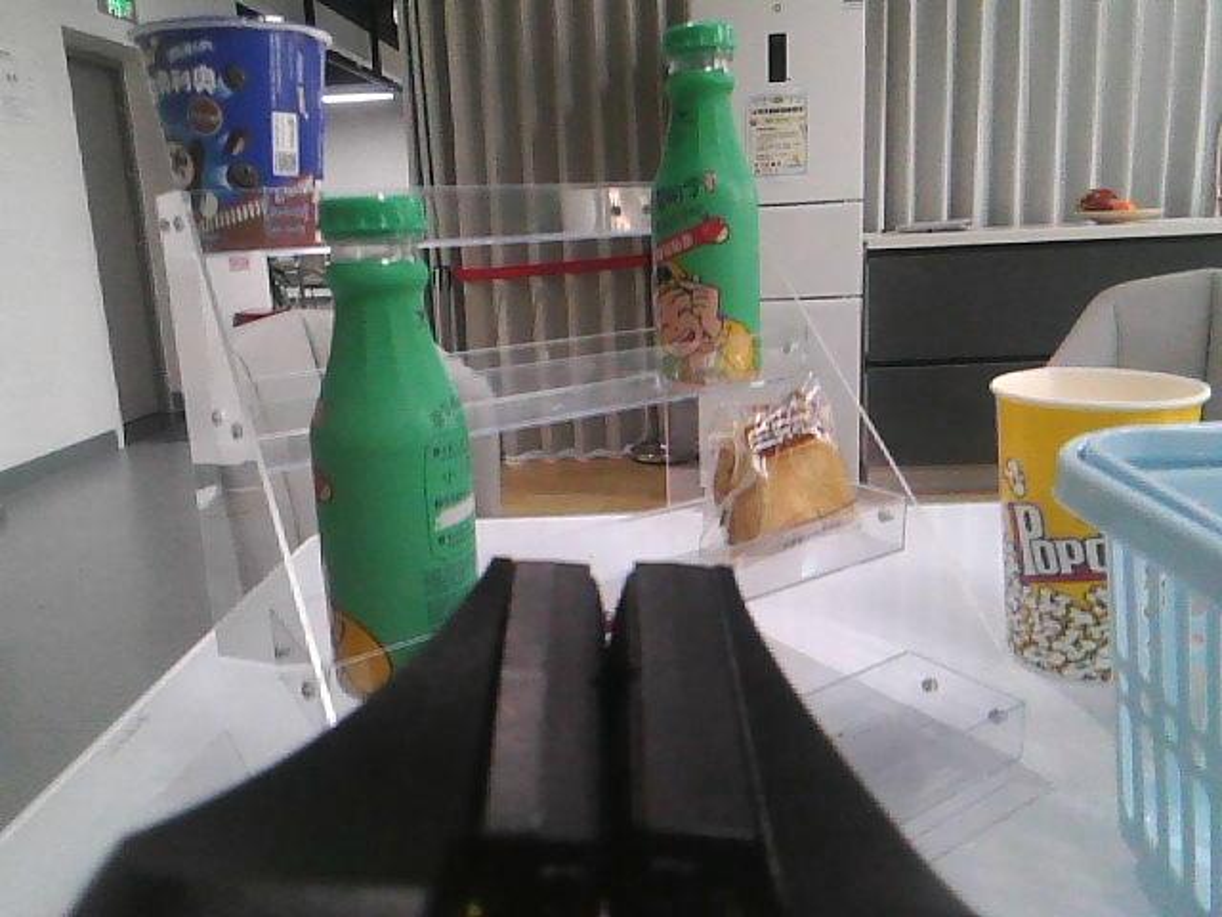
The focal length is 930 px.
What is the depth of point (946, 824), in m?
0.453
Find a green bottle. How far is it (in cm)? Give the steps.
Pixel: (388, 430)
Endpoints: (313, 449), (467, 434)
Apparent size = √((467 - 313)² + (449 - 434)²) = 155 px
Actual size ≈ 6.1 cm
Depth = focal length × actual size / apparent size = 930 × 6.1 / 155 = 36.6 cm
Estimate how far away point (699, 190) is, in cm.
53.1
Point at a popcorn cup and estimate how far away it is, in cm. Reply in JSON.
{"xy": [1058, 619], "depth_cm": 57.4}
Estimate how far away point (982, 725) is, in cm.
53.2
